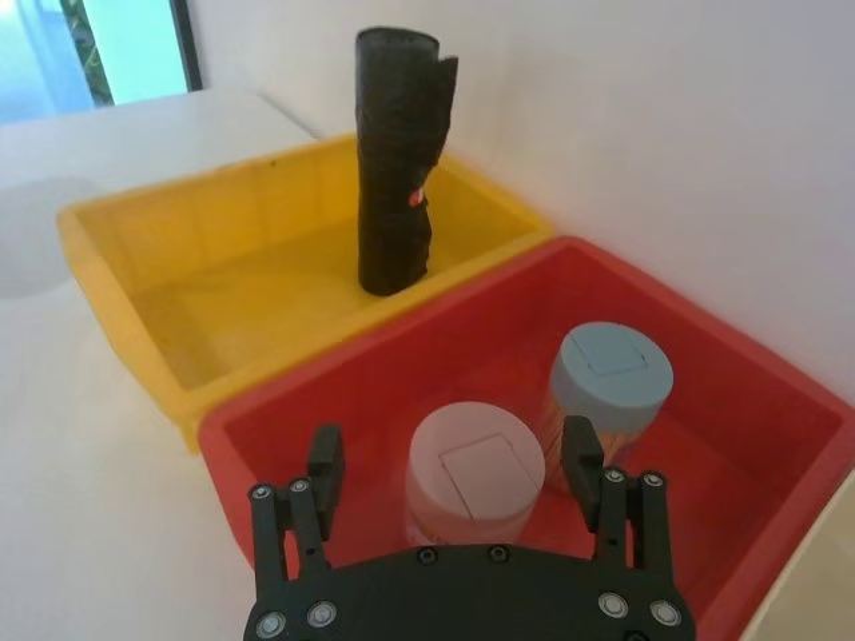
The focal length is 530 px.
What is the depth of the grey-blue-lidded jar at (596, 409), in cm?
20.8
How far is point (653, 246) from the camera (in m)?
0.298
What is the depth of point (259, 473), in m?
0.243
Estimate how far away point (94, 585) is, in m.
0.228
